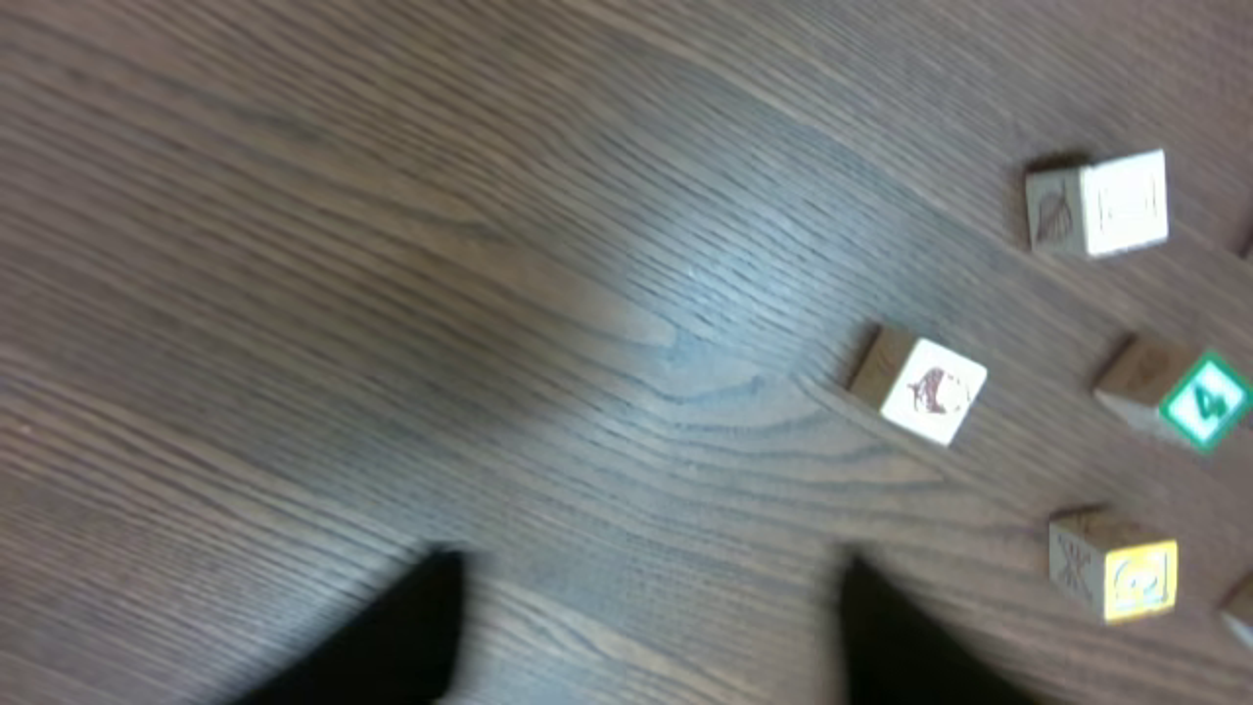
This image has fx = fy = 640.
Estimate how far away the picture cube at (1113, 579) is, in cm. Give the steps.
Actual span ≈ 4.5 cm
Endpoints: (1113, 512), (1113, 621)
Span in pixels = 621 − 512 = 109 px
Depth = focal length × actual span ÷ span in pixels = 640 × 4.5 ÷ 109 = 26.4 cm
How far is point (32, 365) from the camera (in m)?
0.224
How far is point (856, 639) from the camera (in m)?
0.078
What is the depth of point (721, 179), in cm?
23.5
